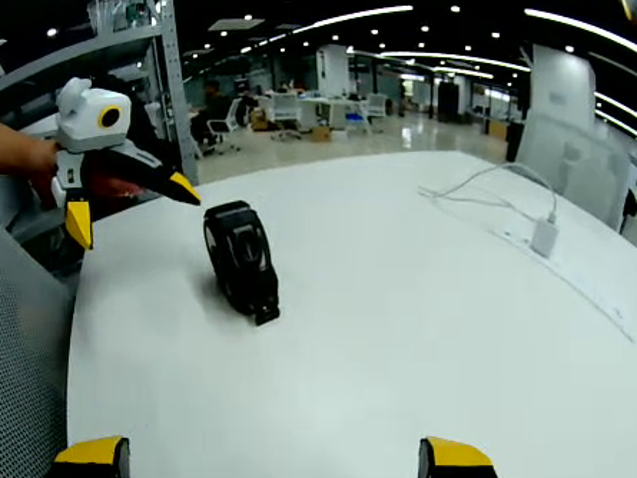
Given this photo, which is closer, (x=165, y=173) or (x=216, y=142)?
(x=165, y=173)

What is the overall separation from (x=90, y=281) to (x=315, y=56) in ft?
19.98

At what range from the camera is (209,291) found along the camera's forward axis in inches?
10.88

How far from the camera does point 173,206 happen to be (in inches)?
19.73

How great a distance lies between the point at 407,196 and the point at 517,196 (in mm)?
298

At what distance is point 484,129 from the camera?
4.87 m

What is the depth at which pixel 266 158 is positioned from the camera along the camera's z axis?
10.591 ft

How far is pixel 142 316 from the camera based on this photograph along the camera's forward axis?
0.787 ft

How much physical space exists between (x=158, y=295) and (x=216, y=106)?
458.9 cm

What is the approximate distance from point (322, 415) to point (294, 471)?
4.3 centimetres

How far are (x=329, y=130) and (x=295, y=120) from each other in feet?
2.03

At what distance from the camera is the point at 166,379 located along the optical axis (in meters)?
0.18

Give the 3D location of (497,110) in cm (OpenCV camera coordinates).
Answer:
(332.6, -246.4, 453.4)

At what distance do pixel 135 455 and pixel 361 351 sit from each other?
0.18m

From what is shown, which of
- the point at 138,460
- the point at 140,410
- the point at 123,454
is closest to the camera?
the point at 123,454

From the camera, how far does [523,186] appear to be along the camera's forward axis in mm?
631

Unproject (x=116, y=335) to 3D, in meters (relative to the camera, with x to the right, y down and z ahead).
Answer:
(-0.181, 0.082, 0.219)

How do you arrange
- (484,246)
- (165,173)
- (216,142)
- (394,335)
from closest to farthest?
(394,335)
(165,173)
(484,246)
(216,142)

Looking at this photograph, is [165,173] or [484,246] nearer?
[165,173]

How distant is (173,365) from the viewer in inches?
7.78

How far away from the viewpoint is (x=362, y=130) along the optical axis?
4.41 meters

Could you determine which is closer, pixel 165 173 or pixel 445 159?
pixel 165 173

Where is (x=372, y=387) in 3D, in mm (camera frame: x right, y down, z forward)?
(41, 101, 191)
